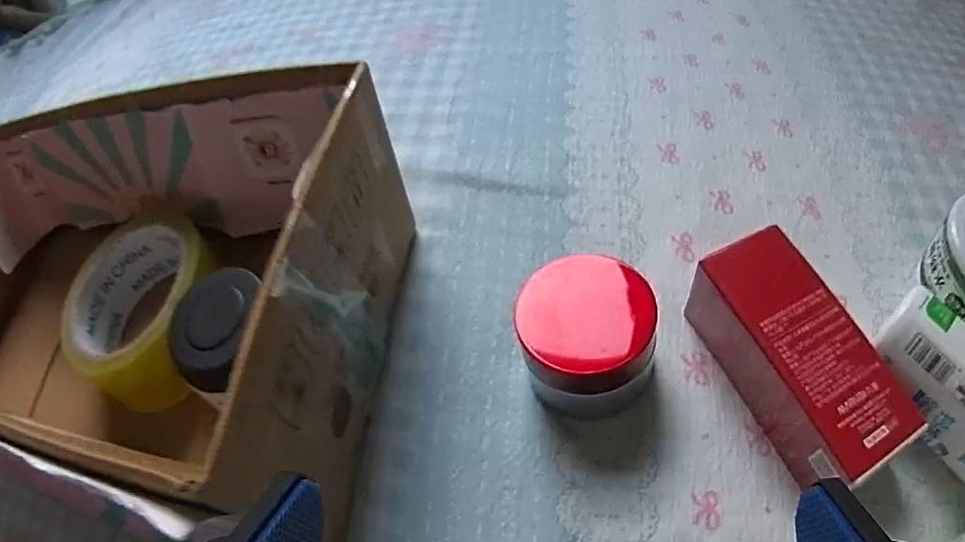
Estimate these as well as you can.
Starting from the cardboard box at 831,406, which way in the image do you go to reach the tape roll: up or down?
up
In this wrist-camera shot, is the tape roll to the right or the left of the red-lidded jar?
left
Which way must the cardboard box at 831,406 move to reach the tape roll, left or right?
left
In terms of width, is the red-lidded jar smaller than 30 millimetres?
no
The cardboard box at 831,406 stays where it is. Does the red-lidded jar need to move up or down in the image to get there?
down
